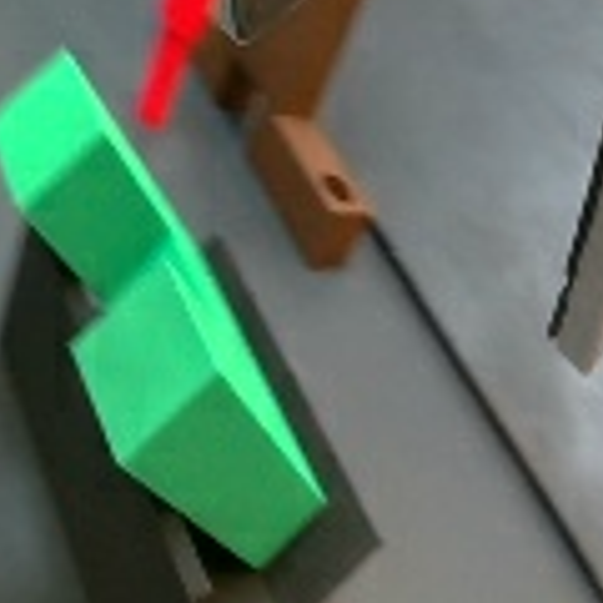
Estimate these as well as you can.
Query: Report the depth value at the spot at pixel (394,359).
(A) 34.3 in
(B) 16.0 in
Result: B
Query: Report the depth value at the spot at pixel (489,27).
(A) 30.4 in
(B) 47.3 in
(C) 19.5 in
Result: C
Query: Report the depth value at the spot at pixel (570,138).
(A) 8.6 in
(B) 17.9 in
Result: B
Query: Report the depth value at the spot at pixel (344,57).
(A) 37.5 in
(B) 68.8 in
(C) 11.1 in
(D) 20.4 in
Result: D
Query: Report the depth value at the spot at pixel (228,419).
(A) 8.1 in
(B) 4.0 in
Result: A
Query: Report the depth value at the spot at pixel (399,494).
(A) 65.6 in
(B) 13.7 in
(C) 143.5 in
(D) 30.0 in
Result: B
